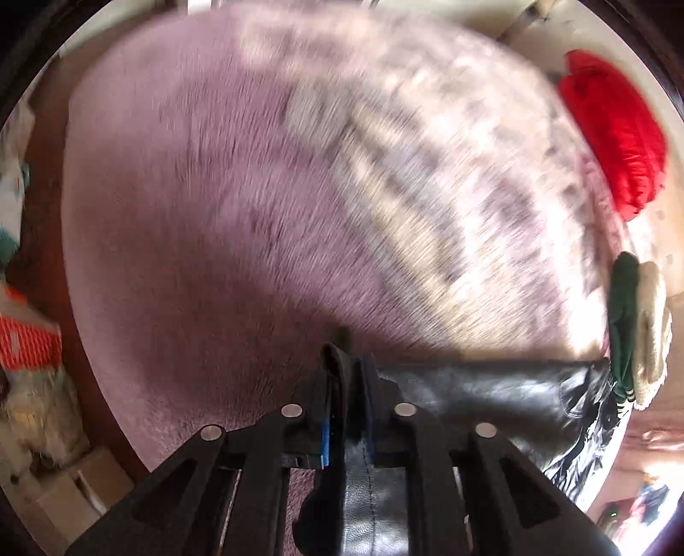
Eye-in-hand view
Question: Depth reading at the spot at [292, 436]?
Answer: The camera is 67 millimetres from the spot at [292, 436].

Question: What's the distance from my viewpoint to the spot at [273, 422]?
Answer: The spot at [273, 422] sits about 68 millimetres away.

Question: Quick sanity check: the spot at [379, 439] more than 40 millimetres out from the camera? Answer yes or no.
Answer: yes

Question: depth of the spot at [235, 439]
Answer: Roughly 63 millimetres from the viewpoint.

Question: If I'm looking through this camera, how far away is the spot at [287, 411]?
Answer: Maybe 76 millimetres.

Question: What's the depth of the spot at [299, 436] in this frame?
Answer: The spot at [299, 436] sits about 67 millimetres away.

